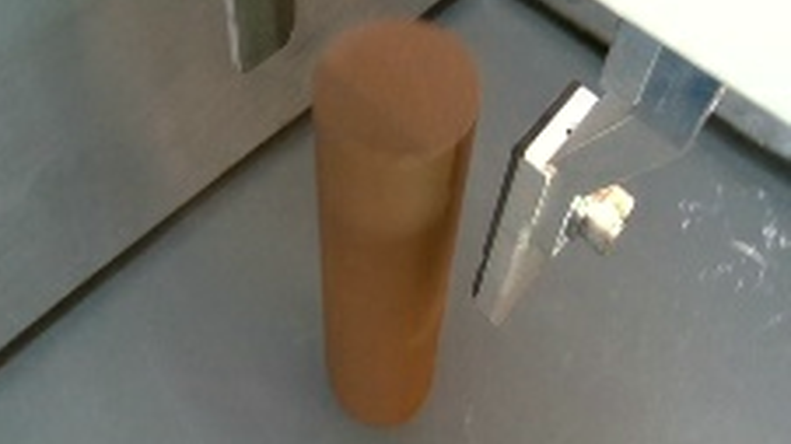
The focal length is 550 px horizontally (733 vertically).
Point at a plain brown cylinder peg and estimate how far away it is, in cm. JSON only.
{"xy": [397, 103], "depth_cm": 12.8}
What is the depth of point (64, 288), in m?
0.218
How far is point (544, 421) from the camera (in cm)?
19.7
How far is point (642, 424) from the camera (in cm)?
19.5
